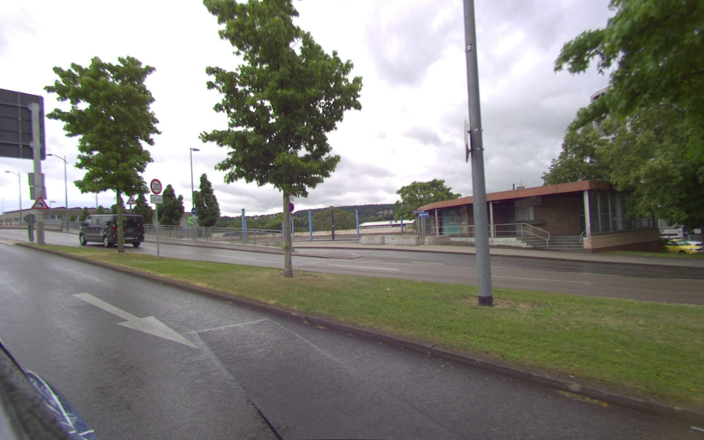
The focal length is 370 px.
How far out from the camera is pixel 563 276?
1230 cm

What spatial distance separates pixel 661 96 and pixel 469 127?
2447mm

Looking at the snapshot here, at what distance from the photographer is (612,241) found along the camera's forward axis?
2044cm

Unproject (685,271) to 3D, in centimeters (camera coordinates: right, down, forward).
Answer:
(1303, 199, 1405)

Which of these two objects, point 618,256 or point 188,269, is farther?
point 618,256

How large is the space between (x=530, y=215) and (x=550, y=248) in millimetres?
4559

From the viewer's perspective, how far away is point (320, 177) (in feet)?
27.6

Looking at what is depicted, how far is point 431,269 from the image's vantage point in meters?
13.8

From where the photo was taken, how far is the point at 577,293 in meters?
8.88

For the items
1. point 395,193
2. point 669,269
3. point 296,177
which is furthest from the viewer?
point 395,193

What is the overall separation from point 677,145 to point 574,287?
38.8 feet

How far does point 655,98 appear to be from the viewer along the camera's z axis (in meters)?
4.87

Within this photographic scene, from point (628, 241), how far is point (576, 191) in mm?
4702

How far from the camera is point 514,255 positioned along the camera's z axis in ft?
63.6

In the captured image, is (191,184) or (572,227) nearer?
(572,227)

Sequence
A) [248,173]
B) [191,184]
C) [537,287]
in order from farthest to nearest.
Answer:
[191,184]
[537,287]
[248,173]

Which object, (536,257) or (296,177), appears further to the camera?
(536,257)

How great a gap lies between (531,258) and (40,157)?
27.7 meters

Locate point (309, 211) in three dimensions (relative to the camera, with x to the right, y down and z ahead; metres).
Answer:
(-5.40, -1.10, 53.23)

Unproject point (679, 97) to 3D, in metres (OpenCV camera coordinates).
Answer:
(4.86, -1.72, 5.33)

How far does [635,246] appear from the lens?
71.7 feet

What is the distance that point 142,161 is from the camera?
559 inches

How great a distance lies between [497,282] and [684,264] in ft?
34.5
